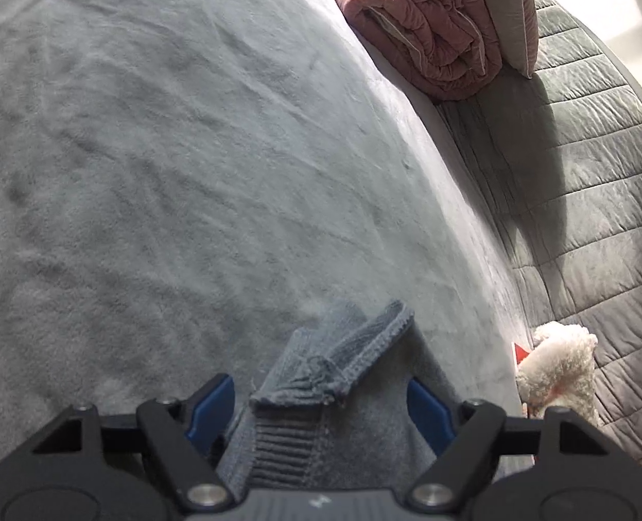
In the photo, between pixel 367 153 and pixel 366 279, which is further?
pixel 367 153

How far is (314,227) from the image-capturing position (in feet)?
0.854

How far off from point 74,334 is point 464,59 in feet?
3.511

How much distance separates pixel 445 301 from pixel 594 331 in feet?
1.900

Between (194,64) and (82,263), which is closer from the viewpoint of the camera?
(82,263)

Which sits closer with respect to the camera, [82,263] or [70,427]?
[70,427]

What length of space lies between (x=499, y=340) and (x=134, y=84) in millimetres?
597

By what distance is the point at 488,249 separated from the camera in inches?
29.00

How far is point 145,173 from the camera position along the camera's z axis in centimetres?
16.3

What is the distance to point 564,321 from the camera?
0.764m

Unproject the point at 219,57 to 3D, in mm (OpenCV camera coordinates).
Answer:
(-75, -155, 255)

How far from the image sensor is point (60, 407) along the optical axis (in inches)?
3.63

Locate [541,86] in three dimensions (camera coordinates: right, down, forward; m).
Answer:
(0.647, -0.531, 0.919)

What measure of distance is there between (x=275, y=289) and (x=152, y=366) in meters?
0.086

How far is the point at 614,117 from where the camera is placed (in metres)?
0.803

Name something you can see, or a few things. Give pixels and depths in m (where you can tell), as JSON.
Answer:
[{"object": "grey bed cover", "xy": [119, 162], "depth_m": 0.153}, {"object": "quilted grey panel", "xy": [634, 187], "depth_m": 0.745}, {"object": "grey knit garment", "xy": [356, 342]}, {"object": "rolled pink quilt", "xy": [423, 18], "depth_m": 0.742}, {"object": "white plush toy", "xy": [562, 373], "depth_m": 0.564}]

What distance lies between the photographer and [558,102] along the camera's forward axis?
34.96 inches

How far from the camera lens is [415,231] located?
1.394ft
